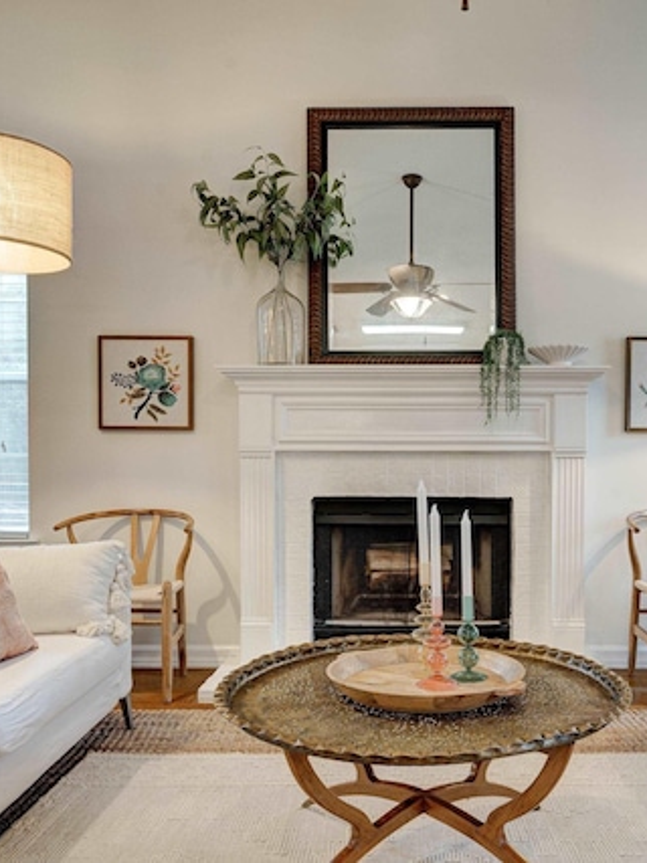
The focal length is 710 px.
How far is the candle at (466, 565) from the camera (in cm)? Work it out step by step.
Edge pixels: (466, 509), (468, 622)
Physical span ≈ 25.3 cm
Apparent span = √((468 − 466)² + (622 − 509)²) = 113 px
Distance = focal length × physical span / apparent span = 710 × 25.3 / 113 = 159.0 cm
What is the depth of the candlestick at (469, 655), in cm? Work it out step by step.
Edge pixels: (469, 620), (469, 683)
Physical span ≈ 15.0 cm
Apparent span = 683 − 620 = 63 px
Distance = focal length × physical span / apparent span = 710 × 15.0 / 63 = 169.0 cm
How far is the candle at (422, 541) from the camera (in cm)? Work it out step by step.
Edge pixels: (421, 480), (424, 588)
Physical span ≈ 24.8 cm
Apparent span = √((424 − 421)² + (588 − 480)²) = 108 px
Distance = focal length × physical span / apparent span = 710 × 24.8 / 108 = 163.0 cm
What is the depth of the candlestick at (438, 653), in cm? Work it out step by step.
Edge pixels: (437, 615), (436, 691)
Physical span ≈ 18.1 cm
Apparent span = √((437 − 436)² + (691 − 615)²) = 76 px
Distance = focal length × physical span / apparent span = 710 × 18.1 / 76 = 169.1 cm
